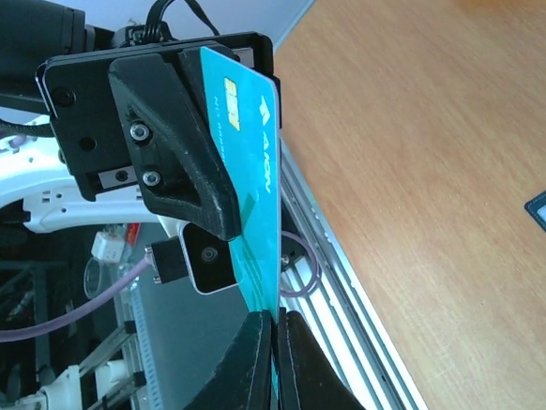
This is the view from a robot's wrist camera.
z offset point (527,321) from point (169,159): 19 centimetres
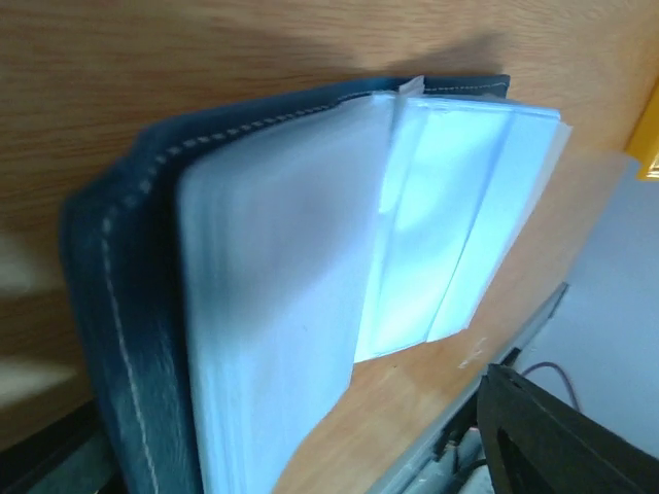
z offset point (413,412) from point (497,127): 20 centimetres
